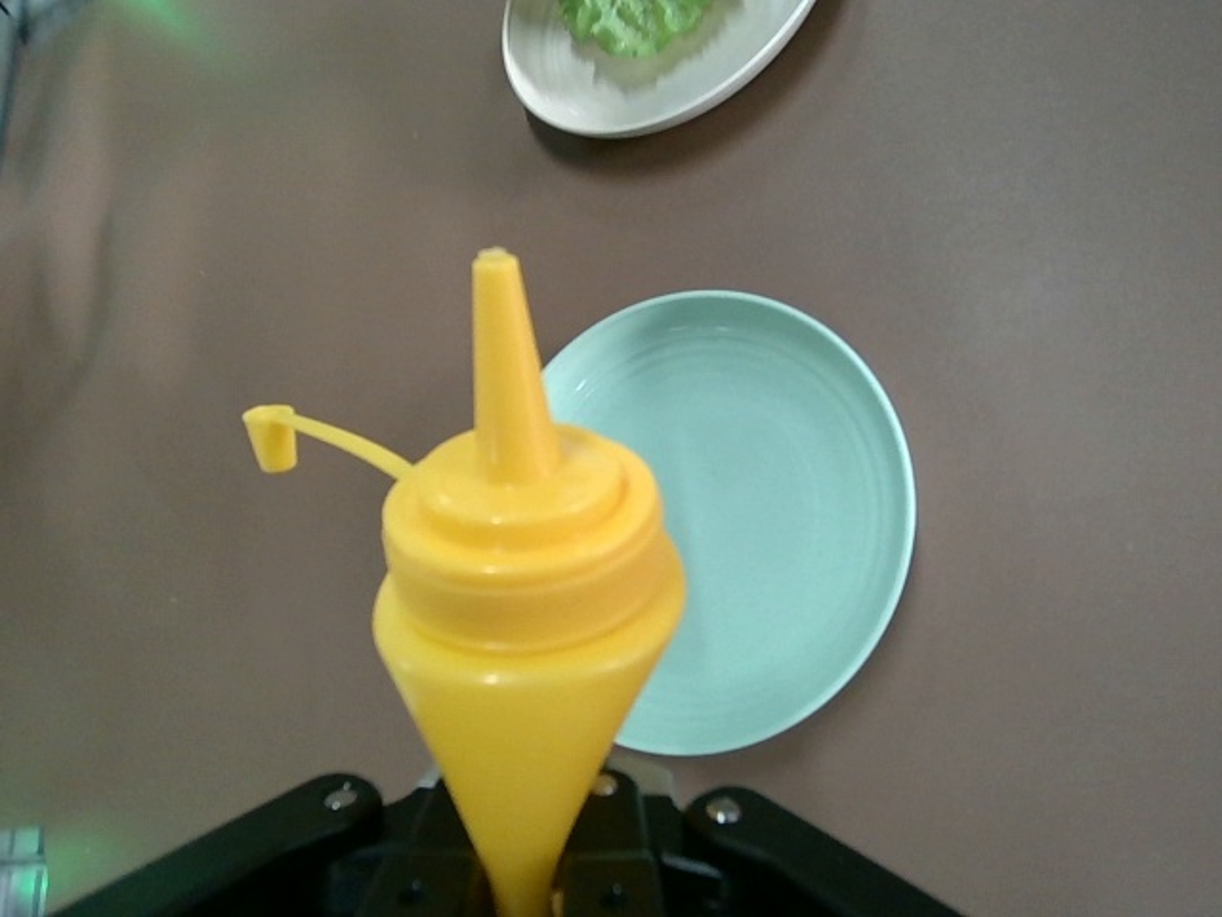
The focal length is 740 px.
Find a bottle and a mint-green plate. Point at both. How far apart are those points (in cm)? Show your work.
Bottle: pixel (526, 574), depth ≈ 8.2 cm
Mint-green plate: pixel (764, 516), depth ≈ 31.8 cm
Difference across the image ≈ 7.5 cm
Depth difference = 31.8 − 8.2 = 23.6 cm
Distance = √(difference across the image² + depth difference²) = √(7.5² + 23.6²) = 24.8 cm
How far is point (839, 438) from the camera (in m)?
0.306
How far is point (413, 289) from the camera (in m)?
0.462
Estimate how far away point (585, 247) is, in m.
0.404
